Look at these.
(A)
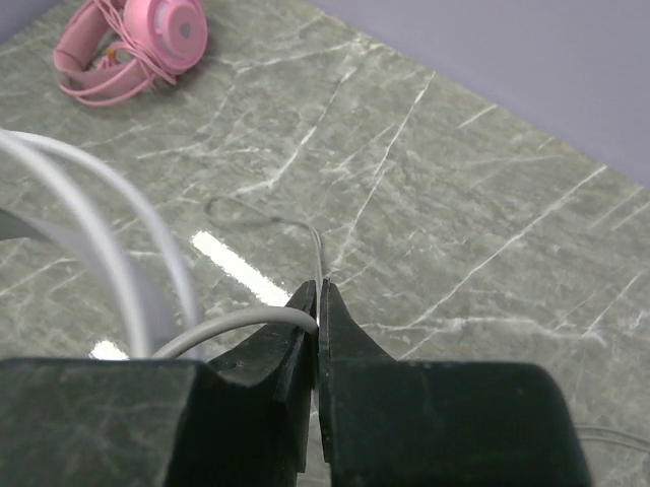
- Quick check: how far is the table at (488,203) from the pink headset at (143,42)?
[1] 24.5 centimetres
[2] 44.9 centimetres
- 2
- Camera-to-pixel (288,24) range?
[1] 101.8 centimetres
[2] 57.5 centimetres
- 2
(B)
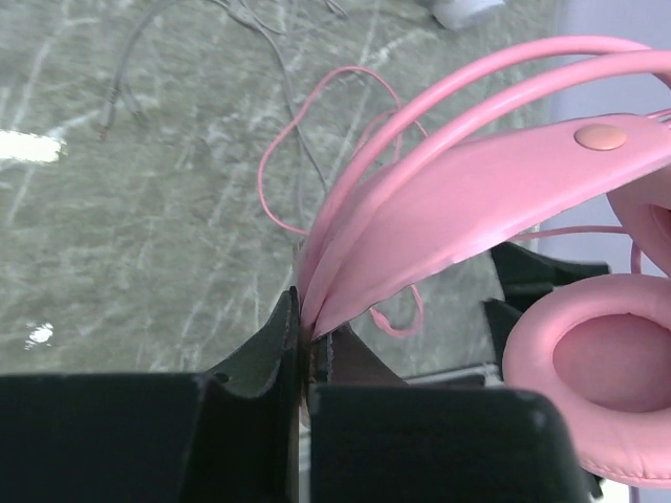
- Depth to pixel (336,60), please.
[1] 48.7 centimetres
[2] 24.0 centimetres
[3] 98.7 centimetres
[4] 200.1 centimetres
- 1
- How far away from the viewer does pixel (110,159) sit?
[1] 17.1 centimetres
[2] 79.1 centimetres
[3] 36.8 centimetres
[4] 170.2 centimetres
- 3
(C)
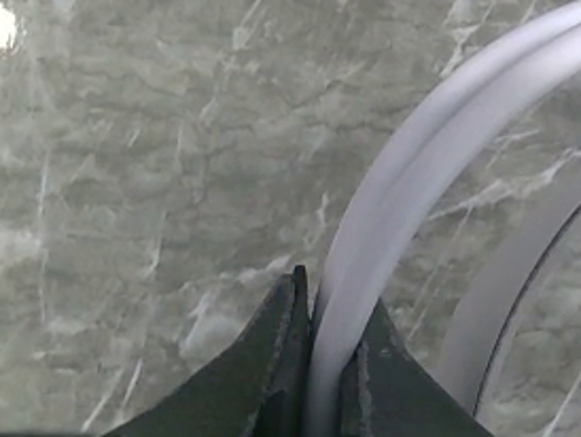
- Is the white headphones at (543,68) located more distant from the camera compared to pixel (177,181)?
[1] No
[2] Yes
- 1
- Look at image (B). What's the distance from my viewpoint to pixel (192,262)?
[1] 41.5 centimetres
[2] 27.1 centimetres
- 1
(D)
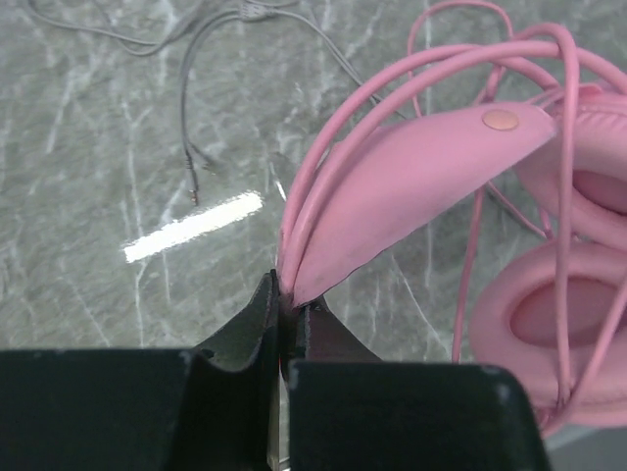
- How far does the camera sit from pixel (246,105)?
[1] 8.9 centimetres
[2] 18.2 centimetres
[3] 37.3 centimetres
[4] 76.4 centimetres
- 3
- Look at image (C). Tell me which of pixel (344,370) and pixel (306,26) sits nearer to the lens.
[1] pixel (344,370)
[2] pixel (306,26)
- 1
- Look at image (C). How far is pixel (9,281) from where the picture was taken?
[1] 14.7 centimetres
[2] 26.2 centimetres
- 2
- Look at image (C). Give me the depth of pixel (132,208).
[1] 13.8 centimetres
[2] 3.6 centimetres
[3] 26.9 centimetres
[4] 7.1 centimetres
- 3
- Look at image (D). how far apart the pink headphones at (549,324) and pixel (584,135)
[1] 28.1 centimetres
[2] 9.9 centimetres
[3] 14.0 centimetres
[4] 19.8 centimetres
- 2
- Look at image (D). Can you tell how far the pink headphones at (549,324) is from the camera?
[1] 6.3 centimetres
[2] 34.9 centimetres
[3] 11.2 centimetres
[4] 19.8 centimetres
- 4
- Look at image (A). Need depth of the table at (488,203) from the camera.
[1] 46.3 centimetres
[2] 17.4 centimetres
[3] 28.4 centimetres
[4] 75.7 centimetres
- 1
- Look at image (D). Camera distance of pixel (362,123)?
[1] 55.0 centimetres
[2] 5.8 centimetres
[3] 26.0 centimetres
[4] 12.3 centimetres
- 4
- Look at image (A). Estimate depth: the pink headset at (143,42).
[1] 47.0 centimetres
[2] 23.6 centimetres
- 1
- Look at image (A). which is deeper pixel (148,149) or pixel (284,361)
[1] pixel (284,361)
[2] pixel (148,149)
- 2
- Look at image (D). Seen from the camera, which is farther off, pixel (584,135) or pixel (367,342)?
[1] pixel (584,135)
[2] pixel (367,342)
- 2
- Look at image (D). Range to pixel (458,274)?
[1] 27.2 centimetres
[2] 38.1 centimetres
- 2
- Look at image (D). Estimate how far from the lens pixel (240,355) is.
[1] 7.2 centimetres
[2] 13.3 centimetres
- 1
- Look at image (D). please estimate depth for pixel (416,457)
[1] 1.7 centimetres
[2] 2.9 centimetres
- 2
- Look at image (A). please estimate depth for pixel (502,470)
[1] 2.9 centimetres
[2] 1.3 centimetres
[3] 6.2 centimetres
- 1
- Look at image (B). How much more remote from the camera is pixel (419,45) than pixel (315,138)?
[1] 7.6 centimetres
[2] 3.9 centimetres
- 1
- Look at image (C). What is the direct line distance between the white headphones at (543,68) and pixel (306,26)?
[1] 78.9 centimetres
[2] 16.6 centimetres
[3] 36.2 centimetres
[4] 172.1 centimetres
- 2
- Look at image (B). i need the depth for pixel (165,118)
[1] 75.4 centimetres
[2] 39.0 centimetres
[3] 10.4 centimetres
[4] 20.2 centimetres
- 2
